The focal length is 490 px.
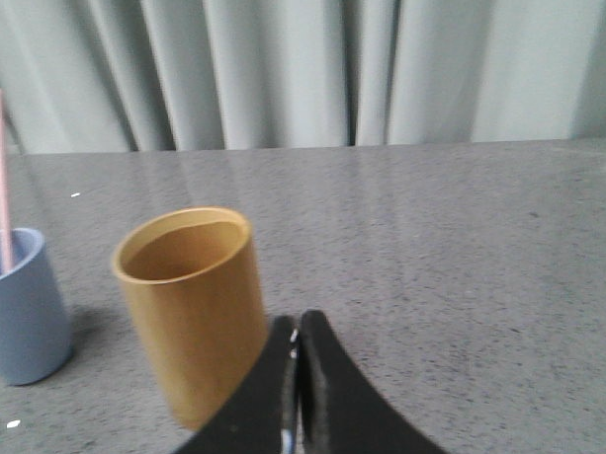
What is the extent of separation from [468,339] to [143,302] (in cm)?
24.0

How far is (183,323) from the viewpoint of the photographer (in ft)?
0.900

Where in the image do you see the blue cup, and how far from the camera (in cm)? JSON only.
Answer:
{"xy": [22, 308], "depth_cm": 34.1}

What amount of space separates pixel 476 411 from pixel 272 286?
0.201m

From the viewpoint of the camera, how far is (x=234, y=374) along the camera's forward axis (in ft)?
1.003

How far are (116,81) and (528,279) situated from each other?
0.618 m

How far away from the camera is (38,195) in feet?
2.205

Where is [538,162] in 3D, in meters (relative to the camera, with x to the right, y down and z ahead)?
(0.284, -0.078, 0.594)

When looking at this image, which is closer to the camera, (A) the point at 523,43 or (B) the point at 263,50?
(A) the point at 523,43

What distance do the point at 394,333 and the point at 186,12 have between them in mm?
528

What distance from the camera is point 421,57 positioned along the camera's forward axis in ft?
2.017

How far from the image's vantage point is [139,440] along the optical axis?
329 millimetres

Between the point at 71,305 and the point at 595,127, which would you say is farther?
the point at 595,127

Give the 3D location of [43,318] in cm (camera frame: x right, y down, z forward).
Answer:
(-19.1, 6.7, 36.1)

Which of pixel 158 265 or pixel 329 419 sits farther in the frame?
pixel 158 265

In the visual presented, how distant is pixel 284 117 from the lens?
72.1cm

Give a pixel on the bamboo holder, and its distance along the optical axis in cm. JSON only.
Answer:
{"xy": [193, 308], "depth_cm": 27.0}

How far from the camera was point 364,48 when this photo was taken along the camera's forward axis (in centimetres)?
62.6

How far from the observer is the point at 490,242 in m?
0.472
